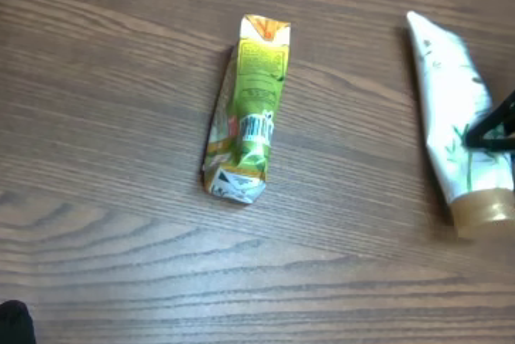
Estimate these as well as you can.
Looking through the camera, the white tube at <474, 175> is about 0.372 m away.
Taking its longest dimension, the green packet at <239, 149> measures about 0.140 m.
